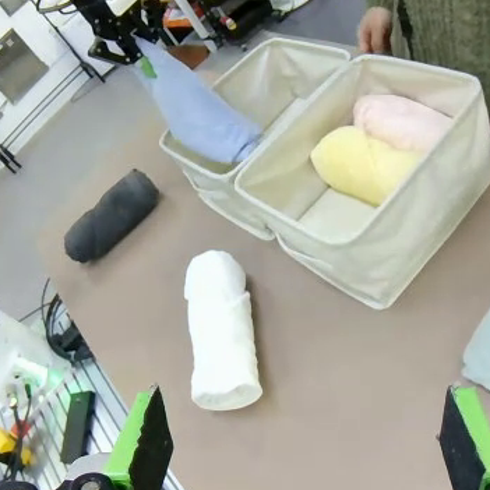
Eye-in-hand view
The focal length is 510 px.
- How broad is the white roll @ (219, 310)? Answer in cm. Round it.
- 8 cm
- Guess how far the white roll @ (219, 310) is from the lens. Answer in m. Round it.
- 0.63 m
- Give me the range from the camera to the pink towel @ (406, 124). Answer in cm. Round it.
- 66 cm
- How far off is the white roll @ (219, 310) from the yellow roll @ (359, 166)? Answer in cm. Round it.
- 26 cm
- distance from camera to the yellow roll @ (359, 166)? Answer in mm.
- 670 mm
